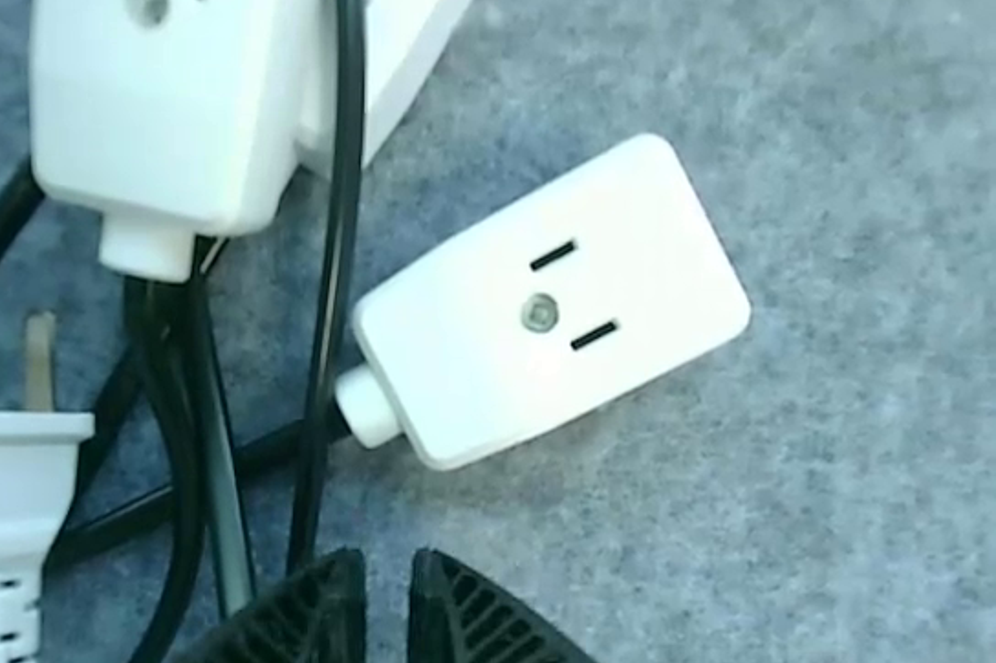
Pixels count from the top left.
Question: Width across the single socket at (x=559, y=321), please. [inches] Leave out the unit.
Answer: 1.2

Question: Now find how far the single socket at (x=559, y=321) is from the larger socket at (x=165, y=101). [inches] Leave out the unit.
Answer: 2.2

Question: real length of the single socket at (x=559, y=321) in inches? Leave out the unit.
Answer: 2.3

